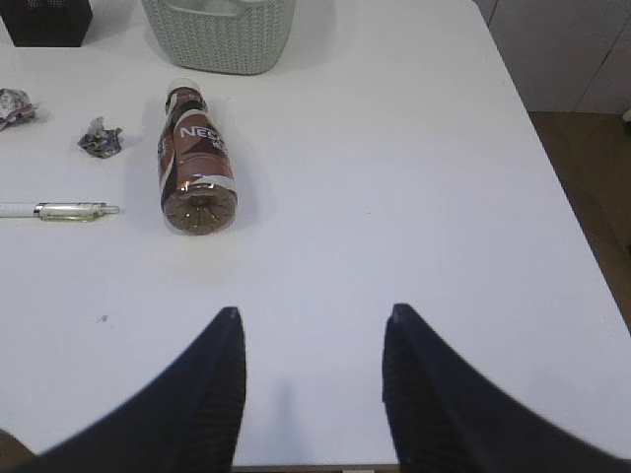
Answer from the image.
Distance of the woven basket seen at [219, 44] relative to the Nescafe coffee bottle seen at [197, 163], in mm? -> 186
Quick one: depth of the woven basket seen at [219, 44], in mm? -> 497
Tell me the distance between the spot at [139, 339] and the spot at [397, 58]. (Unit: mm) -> 426
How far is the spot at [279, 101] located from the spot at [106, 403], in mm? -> 329
